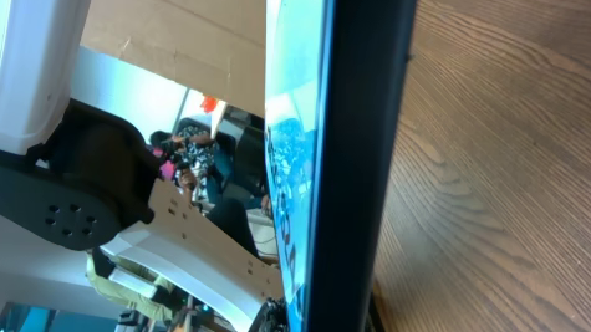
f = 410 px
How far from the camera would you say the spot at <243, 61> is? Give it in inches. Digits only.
34.2
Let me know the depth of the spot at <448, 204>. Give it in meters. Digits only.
0.466
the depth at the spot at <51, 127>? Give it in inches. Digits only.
10.4
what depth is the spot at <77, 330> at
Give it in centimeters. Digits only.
433.2
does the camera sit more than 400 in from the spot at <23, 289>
no
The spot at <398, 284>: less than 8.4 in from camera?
no
